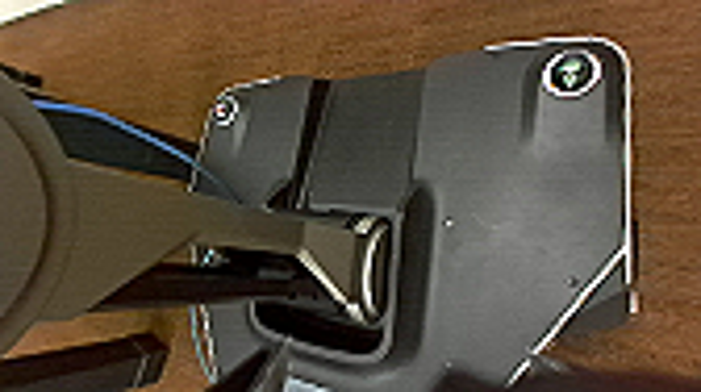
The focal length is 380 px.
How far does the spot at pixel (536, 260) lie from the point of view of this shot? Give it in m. Roughly 0.403m
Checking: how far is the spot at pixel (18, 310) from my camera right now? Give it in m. Roughly 0.155m
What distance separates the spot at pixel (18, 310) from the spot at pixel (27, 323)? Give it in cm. Roughly 0.9cm
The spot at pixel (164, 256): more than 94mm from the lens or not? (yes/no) Yes
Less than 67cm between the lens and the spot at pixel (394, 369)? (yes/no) Yes
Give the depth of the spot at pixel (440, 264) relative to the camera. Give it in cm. Roughly 44.1cm
